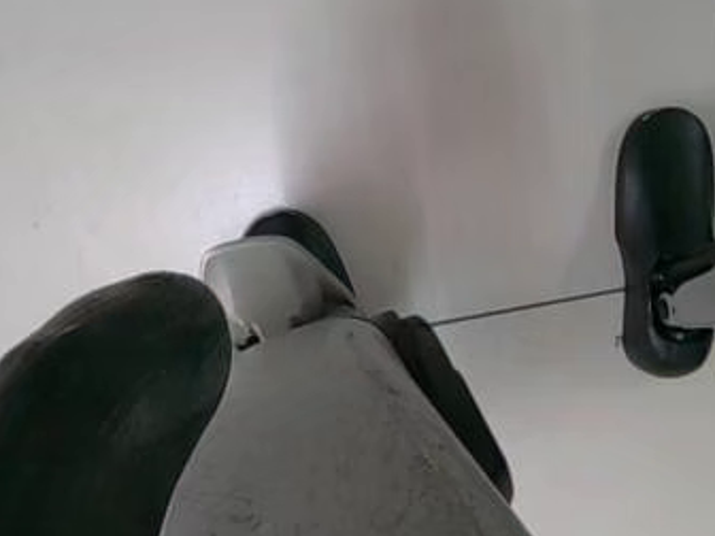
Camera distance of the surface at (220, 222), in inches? 23.6in.
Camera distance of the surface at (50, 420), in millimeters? 70mm.
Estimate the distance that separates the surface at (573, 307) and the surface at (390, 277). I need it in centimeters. 14.4cm.
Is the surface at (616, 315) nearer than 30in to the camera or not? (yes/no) Yes.
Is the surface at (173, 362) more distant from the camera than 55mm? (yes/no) Yes.
